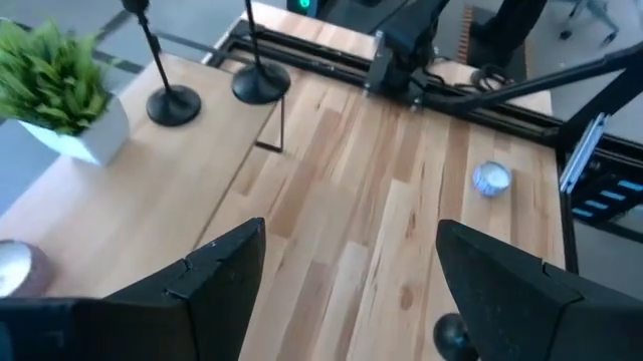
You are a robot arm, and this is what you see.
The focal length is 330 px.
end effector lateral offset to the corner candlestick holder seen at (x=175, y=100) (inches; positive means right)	-8.0
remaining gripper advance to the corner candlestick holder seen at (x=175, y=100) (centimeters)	33.5
